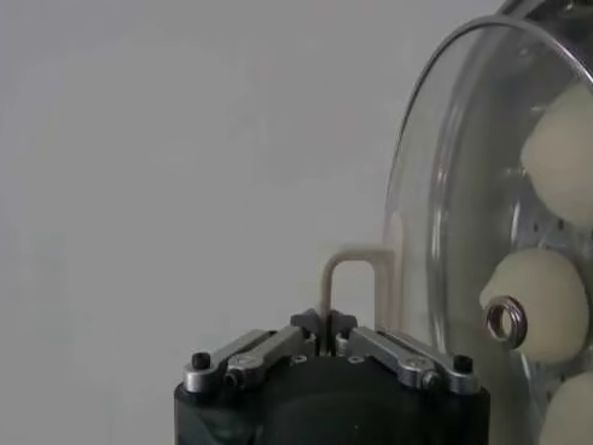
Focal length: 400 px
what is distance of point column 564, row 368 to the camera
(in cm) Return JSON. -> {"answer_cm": 26.6}
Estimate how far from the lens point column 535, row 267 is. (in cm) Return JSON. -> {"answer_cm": 24.7}
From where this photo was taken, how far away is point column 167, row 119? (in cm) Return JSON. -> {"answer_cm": 57.6}
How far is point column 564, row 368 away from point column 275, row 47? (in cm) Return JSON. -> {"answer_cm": 51.3}
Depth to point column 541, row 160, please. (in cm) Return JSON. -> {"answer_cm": 20.4}
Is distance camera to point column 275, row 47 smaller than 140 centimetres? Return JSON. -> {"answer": true}
